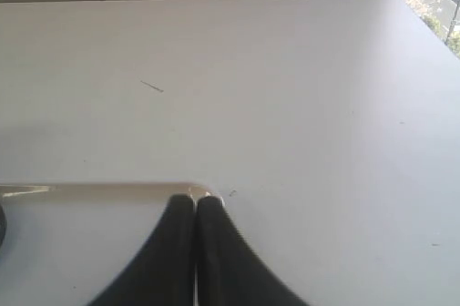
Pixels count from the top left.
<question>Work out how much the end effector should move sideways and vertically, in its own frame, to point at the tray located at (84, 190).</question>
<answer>Left: 0.091 metres, down: 0.128 metres.</answer>
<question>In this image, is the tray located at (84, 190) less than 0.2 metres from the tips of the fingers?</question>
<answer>No.</answer>
